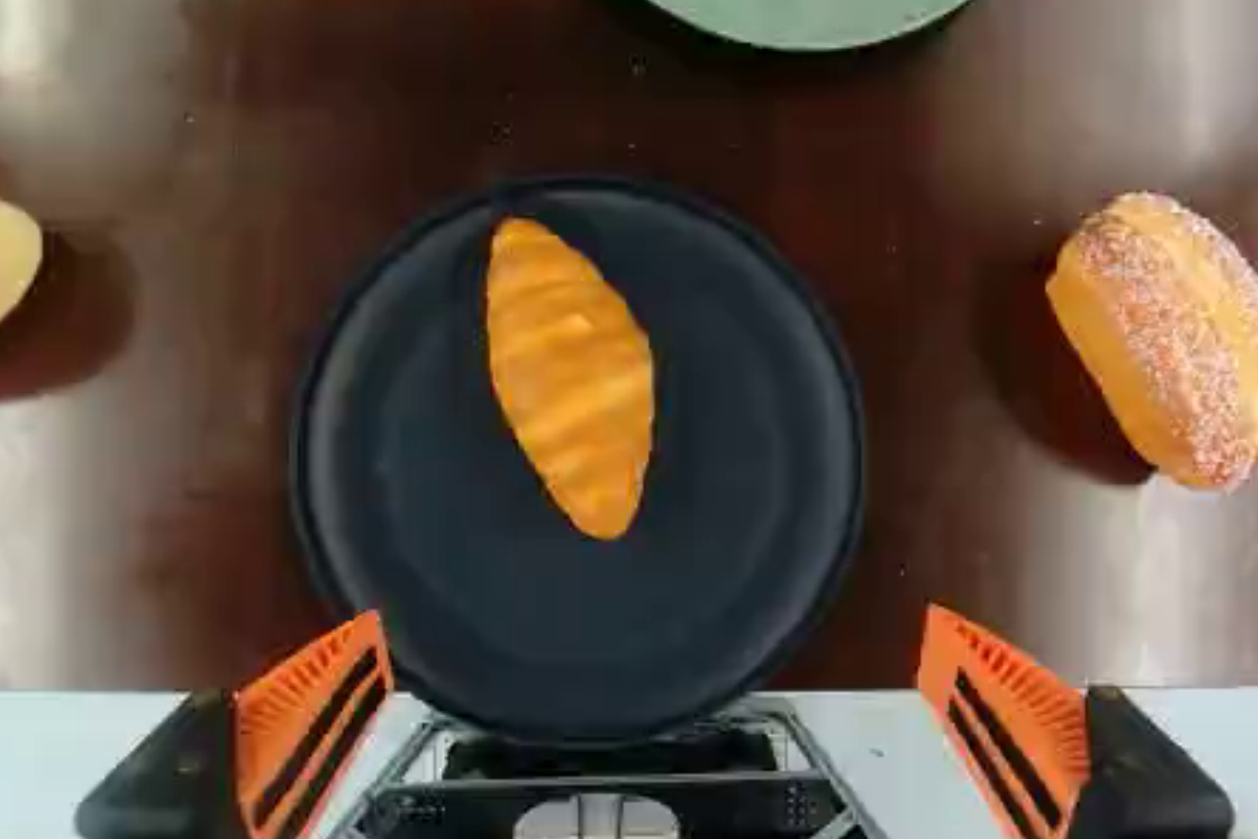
Operator: what is distance between the speckled bun and the dark plate located at (415, 466)
Robot: 33.3 cm
Operator: open gripper how much for the croissant?
Robot: 6.8 cm
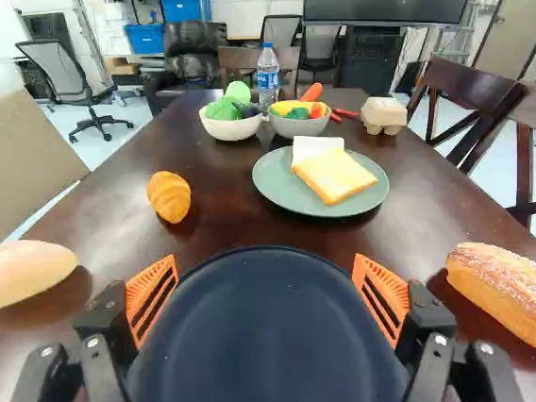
Operator: what is distance between the golden croissant and the green plate located at (275, 183)
Robot: 18.8 cm
Operator: open gripper how much for the golden croissant?
Robot: 8.2 cm
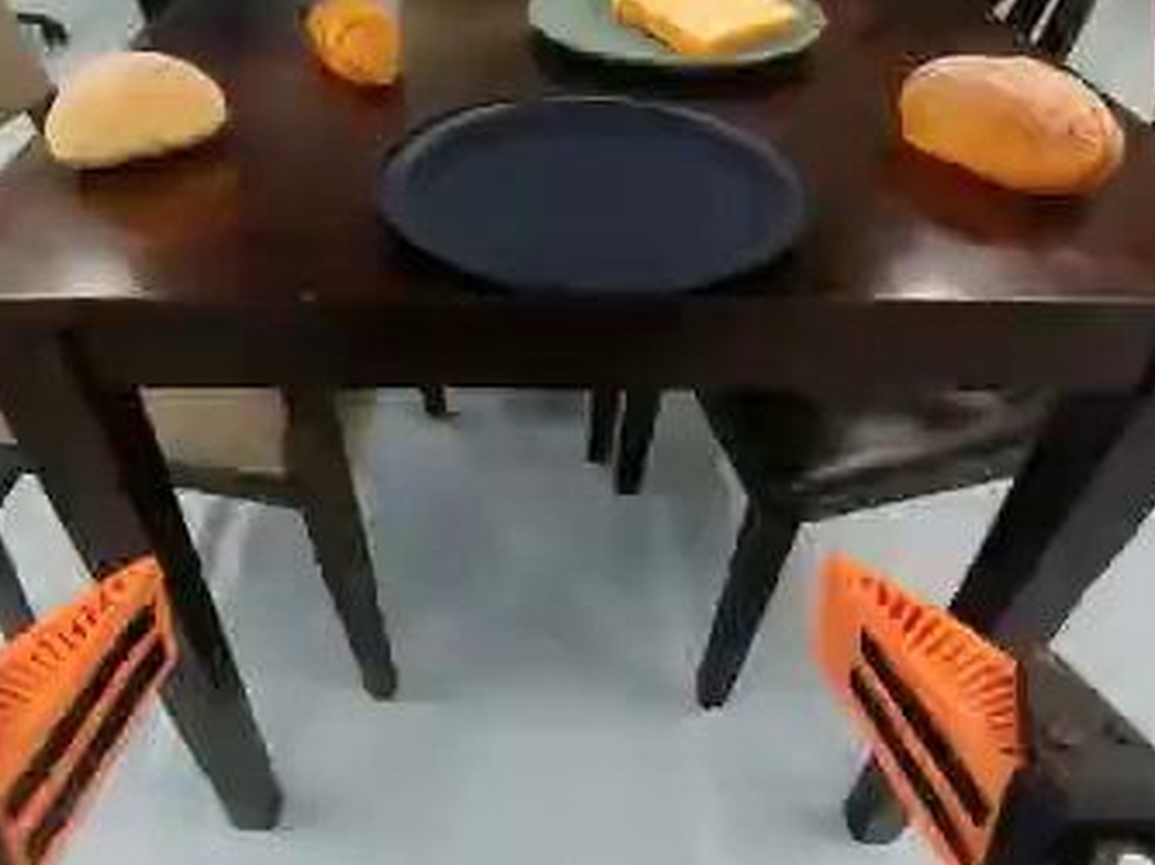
Operator: what is distance between the bread loaf and the green plate located at (582, 22)
Robot: 38.2 cm
Operator: open gripper how much for the bun?
Robot: 6.6 cm
